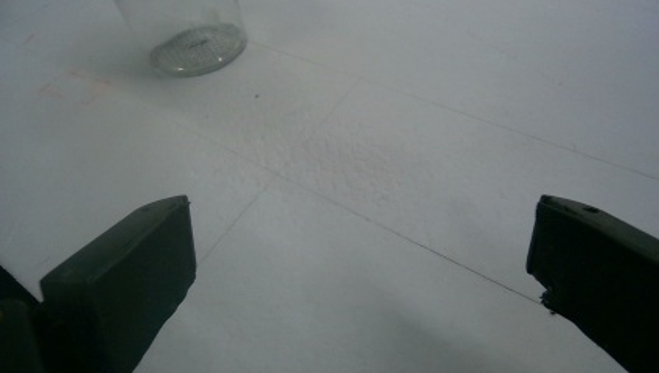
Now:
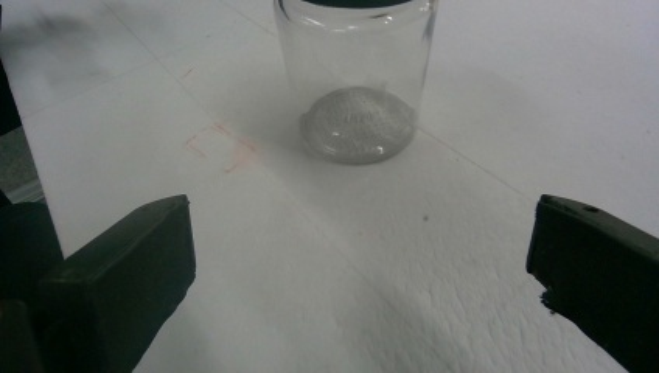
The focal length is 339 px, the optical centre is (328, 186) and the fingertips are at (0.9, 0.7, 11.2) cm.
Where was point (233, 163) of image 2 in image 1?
[91, 96]
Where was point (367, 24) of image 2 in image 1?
out of view
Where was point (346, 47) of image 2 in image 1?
out of view
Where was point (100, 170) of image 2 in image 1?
out of view
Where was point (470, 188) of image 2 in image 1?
[289, 71]
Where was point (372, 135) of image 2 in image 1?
[212, 52]
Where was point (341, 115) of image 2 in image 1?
[183, 44]
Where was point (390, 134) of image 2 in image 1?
[227, 48]
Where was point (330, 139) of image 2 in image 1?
[177, 61]
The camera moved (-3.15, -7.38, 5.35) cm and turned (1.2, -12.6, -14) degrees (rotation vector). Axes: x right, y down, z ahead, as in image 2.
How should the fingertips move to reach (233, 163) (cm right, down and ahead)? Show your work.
In image 1: (91, 96)
Lens distortion: small
With the camera's turn undone = (91, 96) rotated by (-1.2, 12.6, 14) degrees = (213, 73)
Parallax in y = 73 - 163 = -90 px
Pixels from centre = 73 - 186 = -113 px
Depth = (focal length × move down - pixels from centre × move ahead) / parallax = (339 × (-7.38) - (-113) × 5.35) / (-90) = (-2501.82 - (-604.55)) / (-90) = -1897.27 / (-90) = 21.1 cm
Right of the camera = (x - centre x) × depth / focal length = (233 - 328) × 21.1 / 339 = -5.9 cm
Down from the camera = (y - centre y) × depth / focal length = (163 - 186) × 21.1 / 339 = -1.4 cm
Offset = (right, down, depth) - fingertips = (-5.9, -1.4, 21.1) - (0.9, 0.7, 11.2) = (-6.8, -2.1, 9.9) cm
Between the fingers? no
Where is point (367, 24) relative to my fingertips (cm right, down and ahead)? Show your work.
In image 1: out of view, so can't triangulate
Depth by eye ≈ 14.5 cm
Right of the camera = (x - centre x) × depth / focal length = (367 - 328) × 14.5 / 339 = 1.7 cm
Down from the camera = (y - centre y) × depth / focal length = (24 - 186) × 14.5 / 339 = -6.9 cm
Offset = (right, down, depth) - fingertips = (1.7, -6.9, 14.5) - (0.9, 0.7, 11.2) = (0.8, -7.6, 3.3) cm
Between the fingers? no
